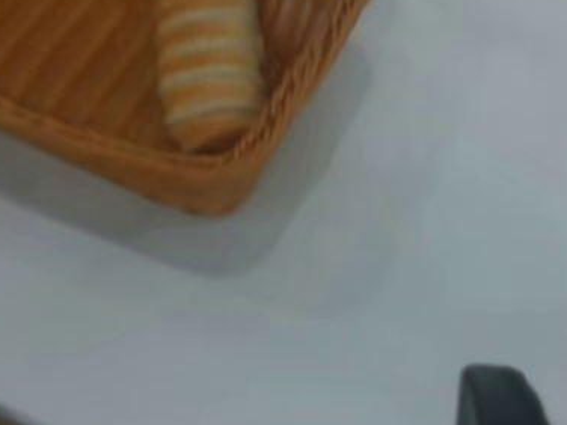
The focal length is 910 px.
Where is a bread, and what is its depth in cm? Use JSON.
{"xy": [207, 30], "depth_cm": 52.2}
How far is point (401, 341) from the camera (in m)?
0.49
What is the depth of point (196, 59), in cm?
51.9
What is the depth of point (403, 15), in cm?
62.8
